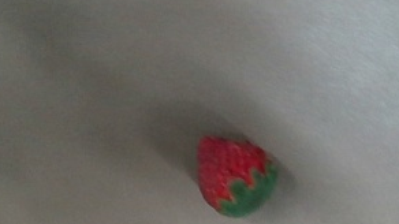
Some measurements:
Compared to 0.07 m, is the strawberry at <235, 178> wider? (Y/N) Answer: N.
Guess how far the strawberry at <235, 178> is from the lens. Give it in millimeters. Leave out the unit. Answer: 211
